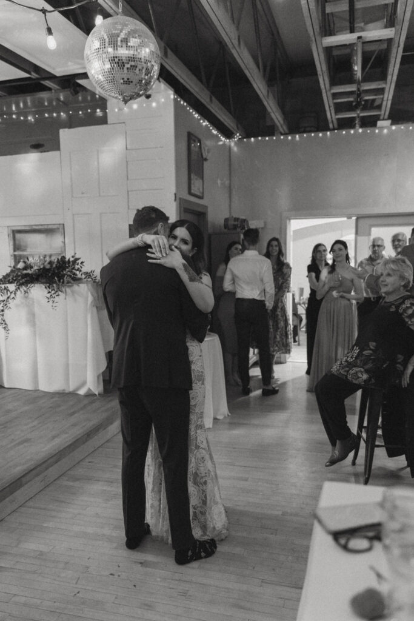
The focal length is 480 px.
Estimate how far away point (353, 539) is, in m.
0.85
